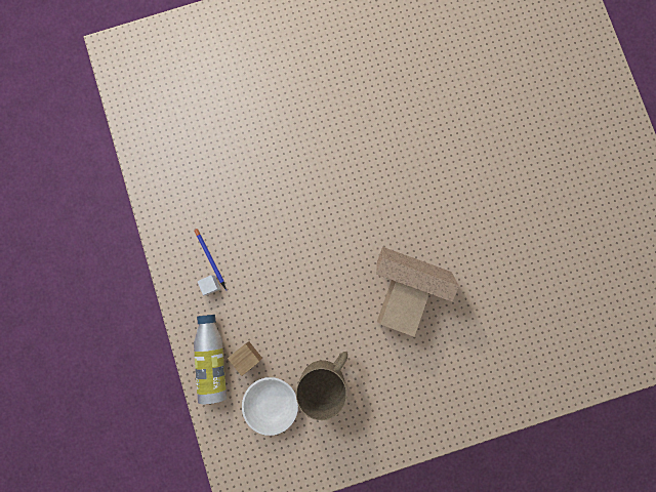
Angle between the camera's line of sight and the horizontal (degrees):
85 degrees
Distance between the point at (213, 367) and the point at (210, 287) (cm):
13.0 cm
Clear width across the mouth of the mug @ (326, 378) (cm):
7.4 cm
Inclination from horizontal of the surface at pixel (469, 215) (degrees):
0 degrees
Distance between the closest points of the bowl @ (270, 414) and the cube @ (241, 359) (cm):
2.1 cm
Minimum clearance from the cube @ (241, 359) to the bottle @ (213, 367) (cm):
1.0 cm
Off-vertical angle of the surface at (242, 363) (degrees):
90 degrees
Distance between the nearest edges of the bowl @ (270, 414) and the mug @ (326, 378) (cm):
0.7 cm
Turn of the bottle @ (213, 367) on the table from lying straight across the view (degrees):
84 degrees
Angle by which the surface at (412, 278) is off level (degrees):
19 degrees
